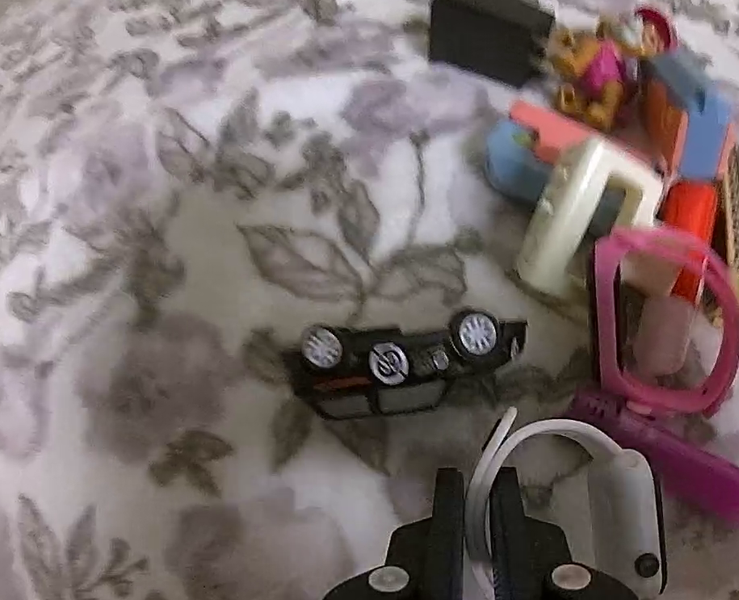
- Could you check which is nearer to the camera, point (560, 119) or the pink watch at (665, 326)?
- The pink watch at (665, 326) is in front.
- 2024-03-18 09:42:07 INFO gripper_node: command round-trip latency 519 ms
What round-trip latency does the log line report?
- 519 ms
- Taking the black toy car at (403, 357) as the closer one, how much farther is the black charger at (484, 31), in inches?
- 2 inches behind.
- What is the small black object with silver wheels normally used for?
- It is a toy for children to play with.
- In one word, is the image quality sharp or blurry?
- Blurry
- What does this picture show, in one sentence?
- A robot gripper holds a white band-like object over a floral cloth scattered with small colourful items, including a toy vehicle lying on its side.
